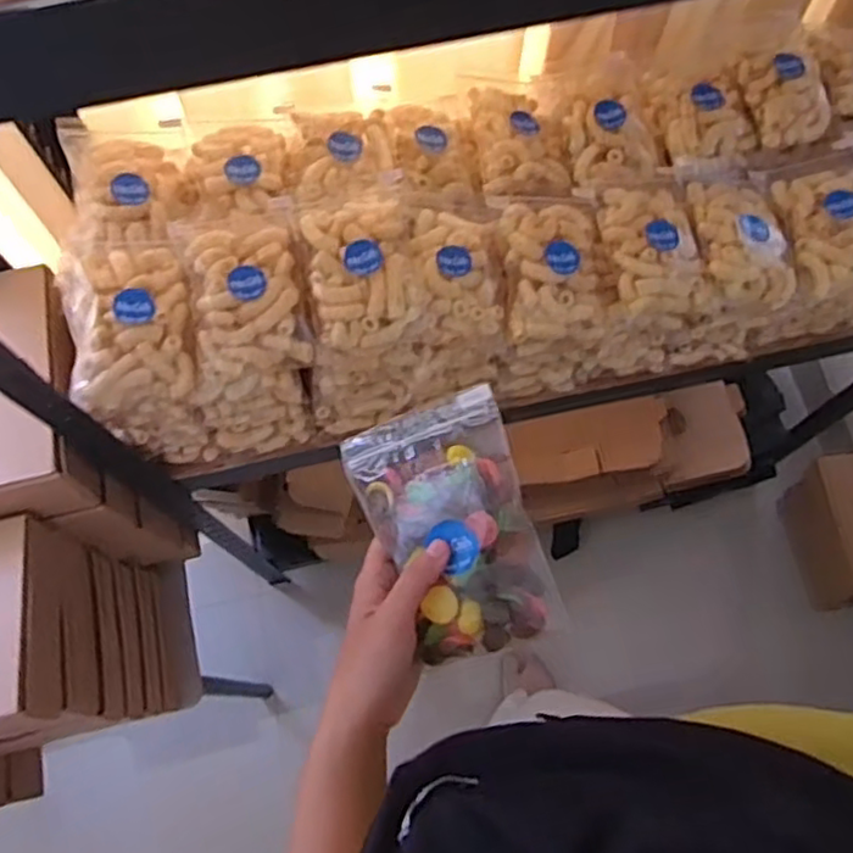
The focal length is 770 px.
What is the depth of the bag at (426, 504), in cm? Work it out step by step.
Opposite edges: (413, 413), (493, 653)
Real size ≈ 14.2 cm
Size in the image = sqrt((493 - 413)^2 + (653 - 413)^2) = 253 px
Depth = focal length * real size / size in the image = 770 * 14.2 / 253 = 43.2 cm
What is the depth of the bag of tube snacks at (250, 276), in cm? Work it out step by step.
Opposite edges: (200, 203), (231, 374)
Real size ≈ 13.4 cm
Size in the image = sqrt((231 - 200)^2 + (374 - 203)^2) = 174 px
Depth = focal length * real size / size in the image = 770 * 13.4 / 174 = 59.3 cm
